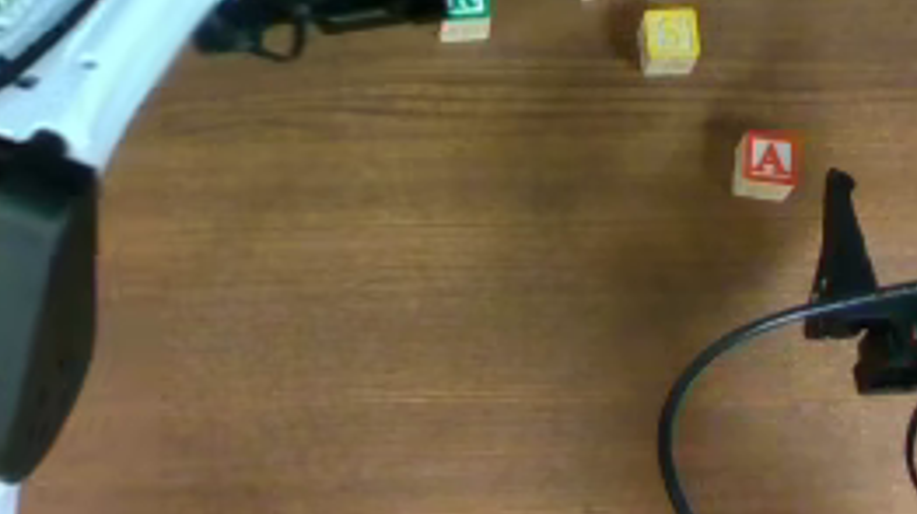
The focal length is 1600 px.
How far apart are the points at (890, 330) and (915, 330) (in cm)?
1.1
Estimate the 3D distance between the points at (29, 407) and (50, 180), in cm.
8.4
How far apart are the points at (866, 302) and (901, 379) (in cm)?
5.9
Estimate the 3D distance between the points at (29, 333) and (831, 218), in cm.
42.4
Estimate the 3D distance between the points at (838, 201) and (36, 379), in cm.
40.2
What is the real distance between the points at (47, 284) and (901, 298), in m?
0.397
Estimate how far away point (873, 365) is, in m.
0.724
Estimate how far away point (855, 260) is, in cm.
72.2
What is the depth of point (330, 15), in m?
0.805
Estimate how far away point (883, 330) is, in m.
0.706
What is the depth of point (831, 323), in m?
0.726
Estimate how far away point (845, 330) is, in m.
0.736
